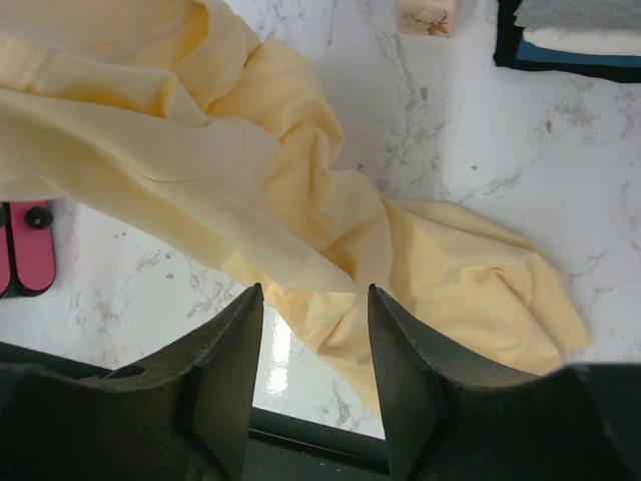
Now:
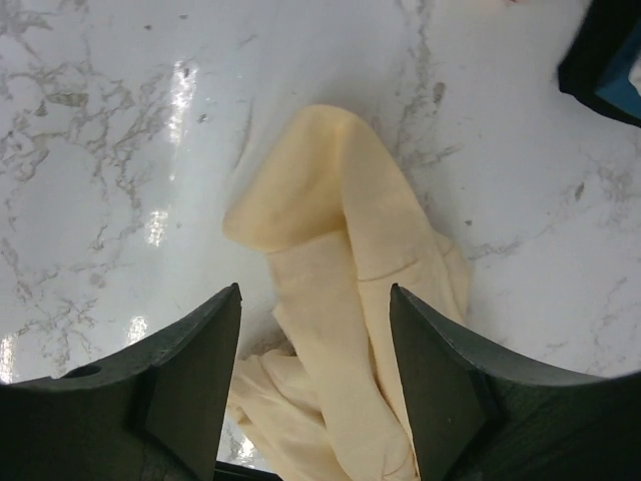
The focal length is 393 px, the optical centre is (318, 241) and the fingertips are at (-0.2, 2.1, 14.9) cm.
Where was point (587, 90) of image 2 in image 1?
[511, 59]
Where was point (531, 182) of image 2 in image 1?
[509, 129]
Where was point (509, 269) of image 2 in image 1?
[520, 195]
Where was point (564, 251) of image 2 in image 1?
[559, 171]
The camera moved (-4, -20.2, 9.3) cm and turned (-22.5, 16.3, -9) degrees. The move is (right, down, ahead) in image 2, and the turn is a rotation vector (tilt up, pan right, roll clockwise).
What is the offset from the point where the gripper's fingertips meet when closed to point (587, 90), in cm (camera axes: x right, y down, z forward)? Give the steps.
Match in image 1: (511, 59)
Lens distortion: small
Without the rotation = (511, 59) rotated by (22.5, -16.3, 9) degrees = (462, -109)
Disparity in y = -109 - 90 = -199 px
Pixels from centre = -109 - 241 = -350 px
Depth = (focal length * move down - pixels from centre * move ahead) / disparity = (393 * (-20.2) - (-350) * 9.3) / (-199) = (-7938.6 - (-3255)) / (-199) = -4683.6 / (-199) = 23.5 cm
Right of the camera ≈ 16.3 cm
Down from the camera ≈ -9.1 cm
Offset = (right, down, depth) - fingertips = (16.3, -9.1, 23.5) - (-0.2, 2.1, 14.9) = (16.5, -11.2, 8.6) cm
Would the fingertips close on that exact spot? no
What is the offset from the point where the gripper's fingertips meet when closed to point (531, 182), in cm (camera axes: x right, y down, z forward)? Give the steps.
Match in image 1: (509, 129)
Lens distortion: small
Without the rotation = (509, 129) rotated by (22.5, -16.3, 9) degrees = (435, -17)
Disparity in y = -17 - 182 = -199 px
Pixels from centre = -17 - 241 = -258 px
Depth = (focal length * move down - pixels from centre * move ahead) / disparity = (393 * (-20.2) - (-258) * 9.3) / (-199) = (-7938.6 - (-2399.4)) / (-199) = -5539.2 / (-199) = 27.8 cm
Right of the camera = (x - centre x) * depth / focal length = (531 - 318) * 27.8 / 393 = 15.1 cm
Down from the camera = (y - centre y) * depth / focal length = (182 - 241) * 27.8 / 393 = -4.2 cm
Offset = (right, down, depth) - fingertips = (15.1, -4.2, 27.8) - (-0.2, 2.1, 14.9) = (15.3, -6.3, 12.9) cm
Would the fingertips close on that exact spot? no
